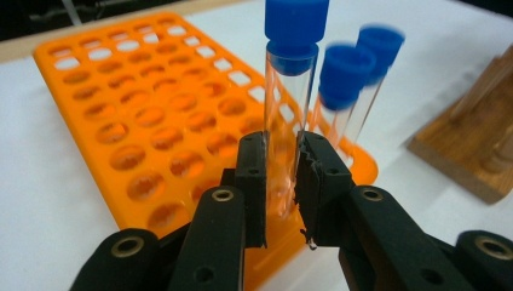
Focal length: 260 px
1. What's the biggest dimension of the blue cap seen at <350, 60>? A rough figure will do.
0.02m
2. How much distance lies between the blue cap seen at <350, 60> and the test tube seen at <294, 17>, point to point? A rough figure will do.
0.03m
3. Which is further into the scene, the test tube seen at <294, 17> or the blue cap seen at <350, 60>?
The blue cap
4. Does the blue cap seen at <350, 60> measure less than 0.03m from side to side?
Yes
